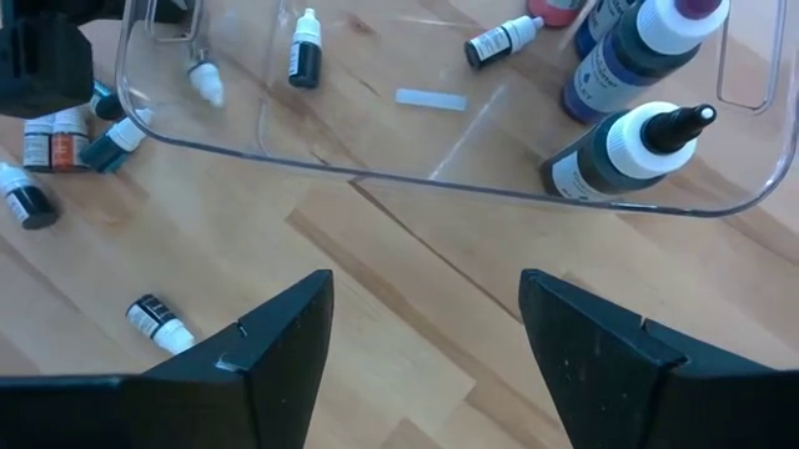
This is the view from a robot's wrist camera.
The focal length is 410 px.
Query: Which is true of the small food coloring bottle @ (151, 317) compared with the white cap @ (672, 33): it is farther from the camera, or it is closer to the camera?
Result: Farther.
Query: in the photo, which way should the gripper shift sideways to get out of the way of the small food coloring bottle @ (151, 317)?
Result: Right.
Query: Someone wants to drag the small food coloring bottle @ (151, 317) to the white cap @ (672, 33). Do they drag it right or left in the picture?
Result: Right.
